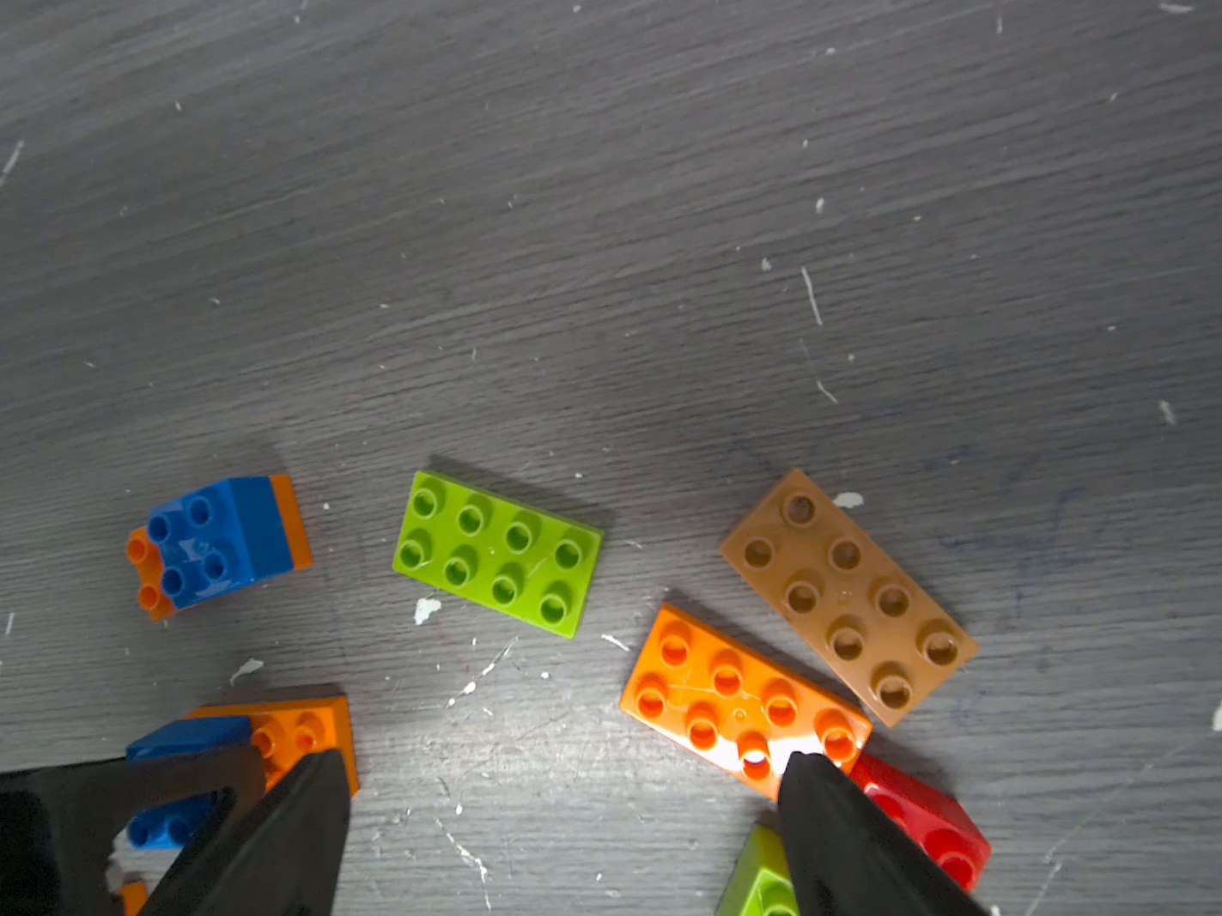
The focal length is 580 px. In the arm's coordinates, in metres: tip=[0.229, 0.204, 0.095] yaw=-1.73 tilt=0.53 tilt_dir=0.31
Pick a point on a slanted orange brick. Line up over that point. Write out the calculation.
Slanted orange brick: pixel (704, 691)
Where the gripper would land: (651, 635)
Gap right in the image ≈ 0.015 m
Gap up in the image ≈ -0.014 m
Image right, in the arm's axes = (cos(yaw), sin(yaw)) = (cos(-1.73), sin(-1.73)) = (-0.159, -0.987)
Image up, in the arm's axes = (-sin(yaw), cos(yaw)) = (0.987, -0.159)
Move = gap right × image right + gap up × image up = 0.015 × (-0.159, -0.987) + (-0.014) × (0.987, -0.159) = (-0.016, -0.013) m
Goal = tip + move = (0.229, 0.204) + (-0.016, -0.013) = (0.213, 0.191) m
Length of the move = √((-0.016)² + (-0.013)²) = 0.021 m
Already lined up (within 0.02 m)? 0.021 ≥ 0.02, so no
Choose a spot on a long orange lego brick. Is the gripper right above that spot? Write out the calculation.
Long orange lego brick: pixel (848, 598)
Where the gripper would land: (651, 635)
Gap right in the image ≈ 0.054 m
Gap up in the image ≈ 0.014 m
Image right, in the arm's axes = (cos(yaw), sin(yaw)) = (cos(-1.73), sin(-1.73)) = (-0.159, -0.987)
Image up, in the arm's axes = (-sin(yaw), cos(yaw)) = (0.987, -0.159)
Move = gap right × image right + gap up × image up = 0.054 × (-0.159, -0.987) + 0.014 × (0.987, -0.159) = (0.005, -0.056) m
Goal = tip + move = (0.229, 0.204) + (0.005, -0.056) = (0.234, 0.148) m
Length of the move = √(0.005² + (-0.056)²) = 0.056 m
Lined up (within 0.02 m)? 0.056 ≥ 0.02, so no
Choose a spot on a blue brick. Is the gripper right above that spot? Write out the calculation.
Blue brick: pixel (218, 537)
Where the gripper would land: (651, 635)
Gap right in the image ≈ -0.131 m
Gap up in the image ≈ 0.025 m
Image right, in the arm's axes = (cos(yaw), sin(yaw)) = (cos(-1.73), sin(-1.73)) = (-0.159, -0.987)
Image up, in the arm's axes = (-sin(yaw), cos(yaw)) = (0.987, -0.159)
Move = gap right × image right + gap up × image up = -0.131 × (-0.159, -0.987) + 0.025 × (0.987, -0.159) = (0.046, 0.125) m
Goal = tip + move = (0.229, 0.204) + (0.046, 0.125) = (0.275, 0.329) m
Length of the move = √(0.046² + 0.125²) = 0.133 m
Lined up (within 0.02 m)? 0.133 ≥ 0.02, so no
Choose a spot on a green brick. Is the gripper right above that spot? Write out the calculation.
Green brick: pixel (487, 548)
Where the gripper would land: (651, 635)
Gap right in the image ≈ -0.050 m
Gap up in the image ≈ 0.022 m
Image right, in the arm's axes = (cos(yaw), sin(yaw)) = (cos(-1.73), sin(-1.73)) = (-0.159, -0.987)
Image up, in the arm's axes = (-sin(yaw), cos(yaw)) = (0.987, -0.159)
Move = gap right × image right + gap up × image up = -0.050 × (-0.159, -0.987) + 0.022 × (0.987, -0.159) = (0.030, 0.046) m
Goal = tip + move = (0.229, 0.204) + (0.030, 0.046) = (0.259, 0.250) m
Length of the move = √(0.030² + 0.046²) = 0.055 m
Lined up (within 0.02 m)? 0.055 ≥ 0.02, so no
